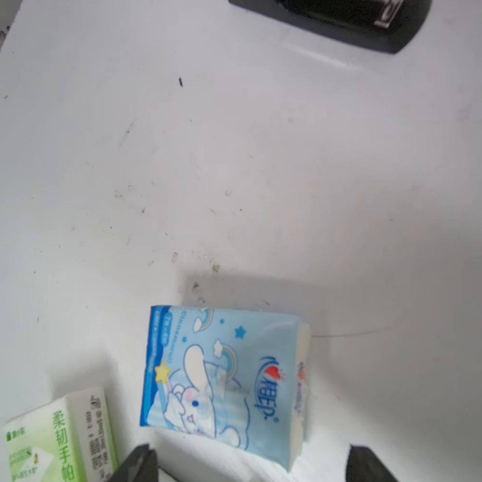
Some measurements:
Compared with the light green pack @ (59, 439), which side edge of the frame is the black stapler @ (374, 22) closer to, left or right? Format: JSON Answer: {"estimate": "right"}
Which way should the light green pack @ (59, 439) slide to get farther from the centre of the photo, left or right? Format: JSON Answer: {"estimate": "left"}
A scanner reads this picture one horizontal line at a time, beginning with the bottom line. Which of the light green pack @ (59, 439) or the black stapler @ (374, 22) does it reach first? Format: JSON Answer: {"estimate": "the light green pack"}
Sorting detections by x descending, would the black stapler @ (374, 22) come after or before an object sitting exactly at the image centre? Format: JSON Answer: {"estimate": "before"}
